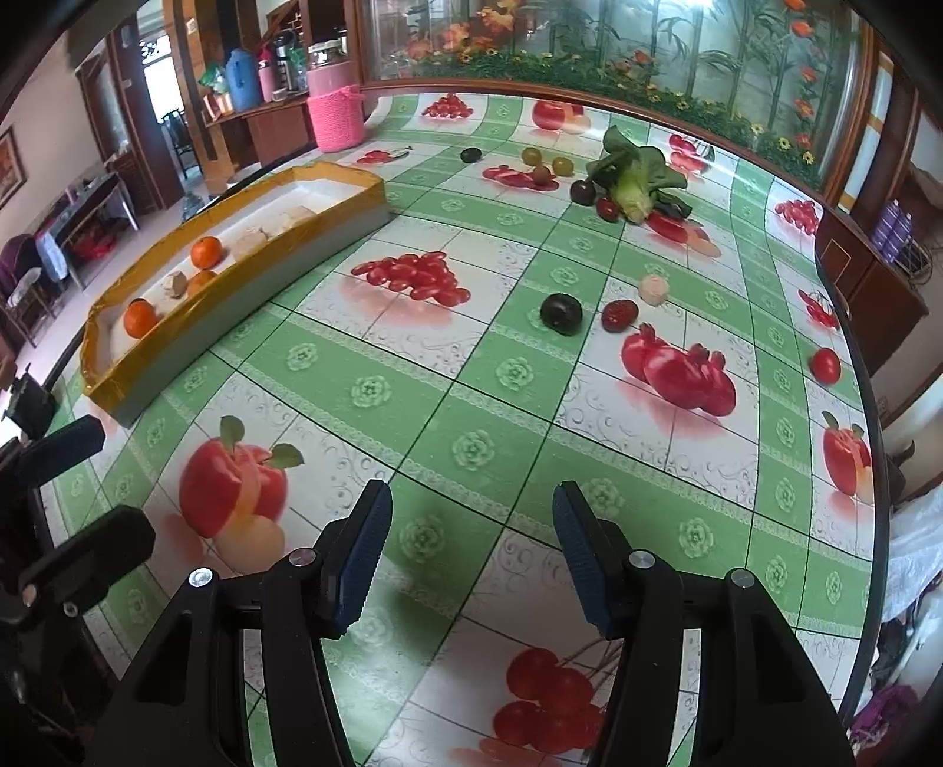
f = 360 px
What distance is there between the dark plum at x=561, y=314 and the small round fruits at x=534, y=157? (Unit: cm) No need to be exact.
~28 cm
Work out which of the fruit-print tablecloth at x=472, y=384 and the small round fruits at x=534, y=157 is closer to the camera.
the fruit-print tablecloth
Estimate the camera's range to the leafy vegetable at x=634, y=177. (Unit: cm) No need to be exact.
~28 cm
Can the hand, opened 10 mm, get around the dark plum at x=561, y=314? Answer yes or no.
no
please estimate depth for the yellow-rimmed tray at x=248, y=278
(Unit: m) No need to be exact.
~0.21 m
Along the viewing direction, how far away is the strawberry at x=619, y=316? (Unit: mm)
~213 mm
